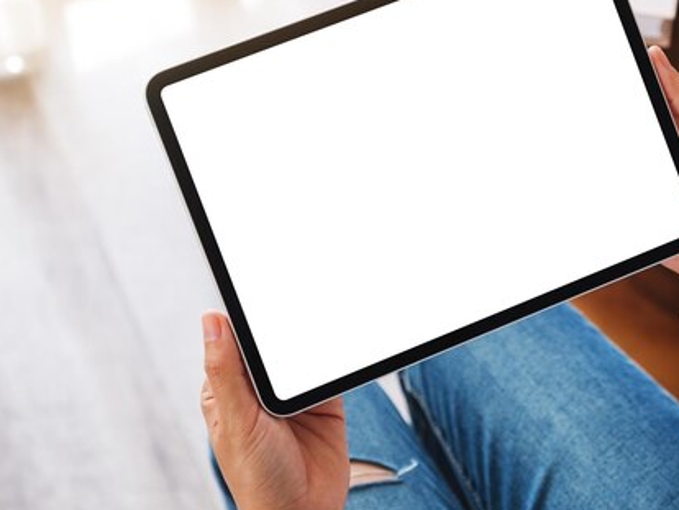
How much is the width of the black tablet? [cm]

25 cm.

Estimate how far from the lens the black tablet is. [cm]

86 cm.

